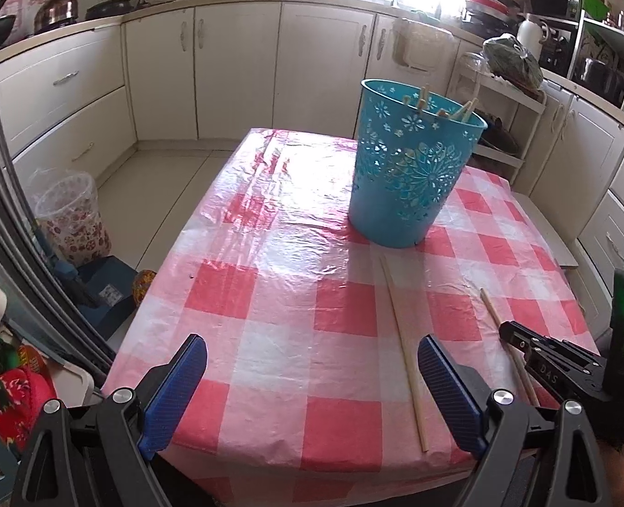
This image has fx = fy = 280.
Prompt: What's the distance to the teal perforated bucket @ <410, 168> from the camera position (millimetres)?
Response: Around 232 mm.

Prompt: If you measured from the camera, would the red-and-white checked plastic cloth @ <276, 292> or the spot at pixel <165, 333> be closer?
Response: The spot at pixel <165, 333>.

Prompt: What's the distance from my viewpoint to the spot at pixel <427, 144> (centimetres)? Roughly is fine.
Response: Around 21 cm.

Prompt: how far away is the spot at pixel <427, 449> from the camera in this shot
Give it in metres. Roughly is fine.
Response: Around 0.15 m.

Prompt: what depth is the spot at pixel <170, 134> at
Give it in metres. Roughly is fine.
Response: Around 1.22 m.

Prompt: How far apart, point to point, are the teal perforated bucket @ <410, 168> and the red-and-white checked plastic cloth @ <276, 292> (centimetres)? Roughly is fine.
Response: Around 16 cm.

